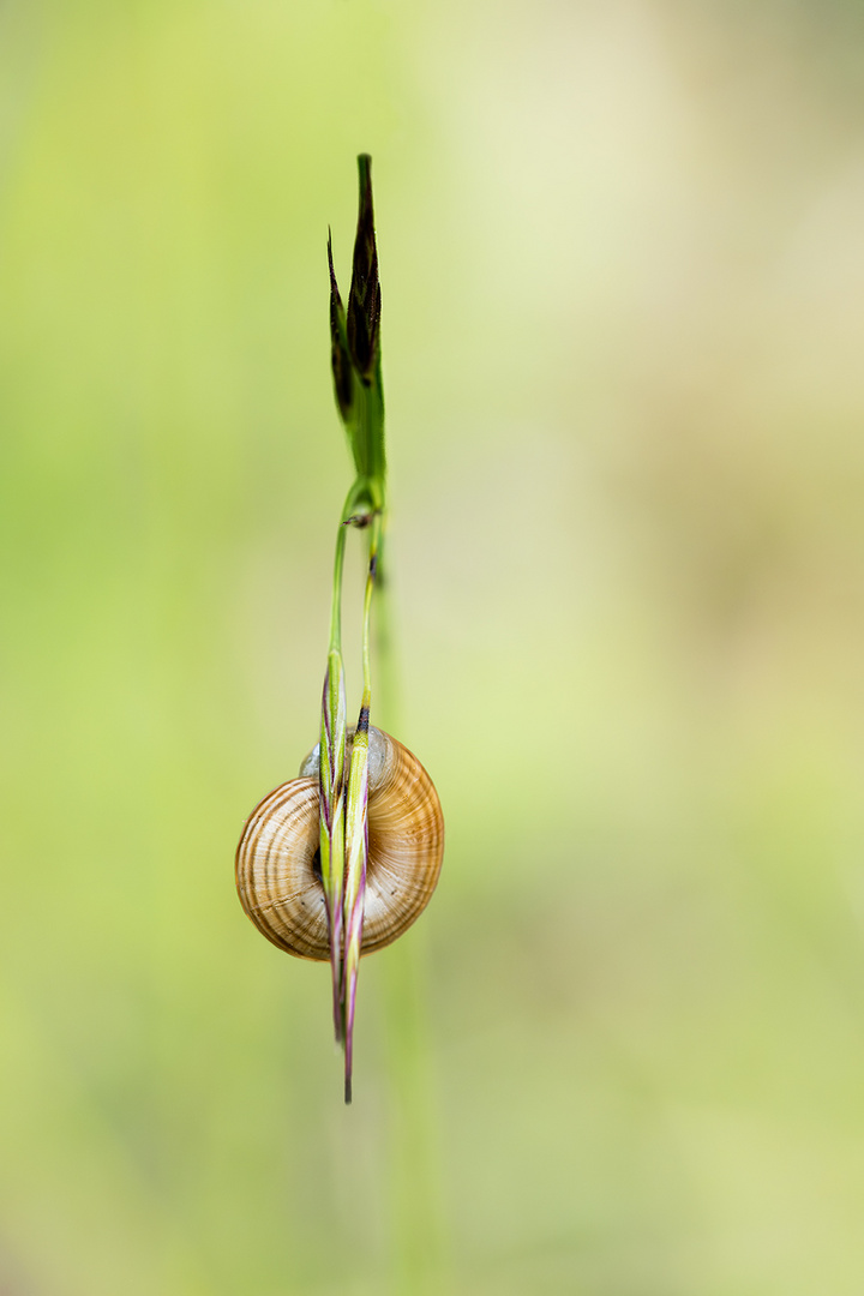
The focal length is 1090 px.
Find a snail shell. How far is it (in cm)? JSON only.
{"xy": [298, 857], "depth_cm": 6.2}
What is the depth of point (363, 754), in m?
0.06
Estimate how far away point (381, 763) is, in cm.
6.4
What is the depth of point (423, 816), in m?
0.06
